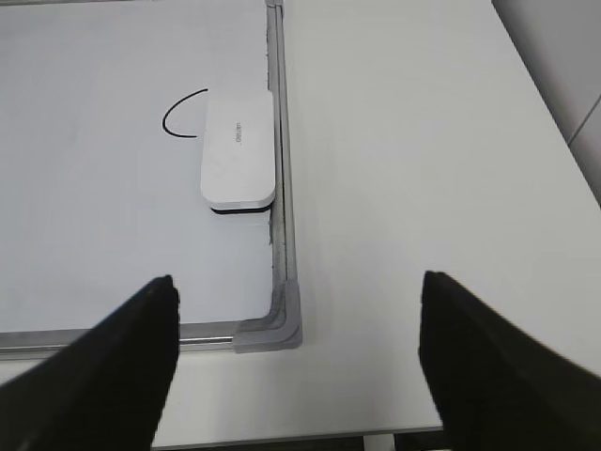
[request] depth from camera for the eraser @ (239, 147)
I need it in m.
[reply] 0.396 m from the camera.
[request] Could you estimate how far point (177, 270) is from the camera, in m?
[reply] The depth is 0.359 m.
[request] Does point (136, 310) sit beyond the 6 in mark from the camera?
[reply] No
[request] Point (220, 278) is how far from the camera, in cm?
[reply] Roughly 35.4 cm from the viewpoint.
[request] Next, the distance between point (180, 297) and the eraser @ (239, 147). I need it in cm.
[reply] Approximately 13.5 cm.
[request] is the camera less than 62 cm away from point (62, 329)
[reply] Yes
